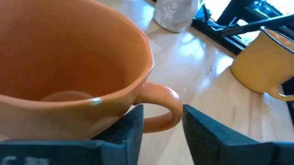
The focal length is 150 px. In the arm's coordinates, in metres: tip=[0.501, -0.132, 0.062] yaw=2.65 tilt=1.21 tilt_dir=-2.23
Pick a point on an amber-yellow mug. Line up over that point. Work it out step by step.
Amber-yellow mug: at (259, 64)
Spot straight below the gripper: (162, 109)
Gap right in the image ≈ 0.217 m
Gap up in the image ≈ 0.167 m
Image right, in the arm's axes = (cos(yaw), sin(yaw)) = (cos(2.65), sin(2.65)) = (-0.882, 0.472)
Image up, in the arm's axes = (-sin(yaw), cos(yaw)) = (-0.472, -0.882)
Move = gap right * image right + gap up * image up = 0.217 * (-0.882, 0.472) + 0.167 * (-0.472, -0.882) = (-0.270, -0.045) m
New position = tip + move = (0.501, -0.132) + (-0.270, -0.045) = (0.231, -0.177) m
Distance to move = sqrt((-0.270)^2 + (-0.045)^2) = 0.274 m
Lined up already (within 0.02 m)? 0.274 >= 0.02, so no
